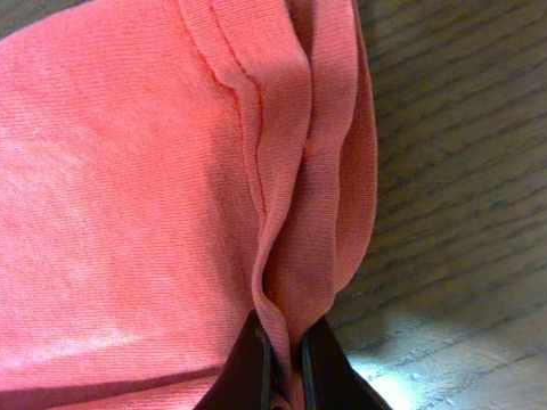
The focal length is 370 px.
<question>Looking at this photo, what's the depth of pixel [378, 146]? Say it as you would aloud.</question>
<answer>Nine centimetres</answer>
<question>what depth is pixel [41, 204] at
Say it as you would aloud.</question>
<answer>Ten centimetres</answer>
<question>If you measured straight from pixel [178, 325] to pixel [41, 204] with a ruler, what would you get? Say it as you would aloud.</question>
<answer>Five centimetres</answer>
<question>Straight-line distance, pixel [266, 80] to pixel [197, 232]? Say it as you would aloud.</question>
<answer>Four centimetres</answer>
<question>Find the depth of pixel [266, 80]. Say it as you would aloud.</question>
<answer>Nine centimetres</answer>
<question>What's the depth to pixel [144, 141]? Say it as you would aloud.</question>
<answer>Nine centimetres</answer>
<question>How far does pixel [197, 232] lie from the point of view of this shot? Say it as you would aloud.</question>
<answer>Nine centimetres</answer>
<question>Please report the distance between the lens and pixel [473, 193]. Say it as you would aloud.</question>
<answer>Nine centimetres</answer>
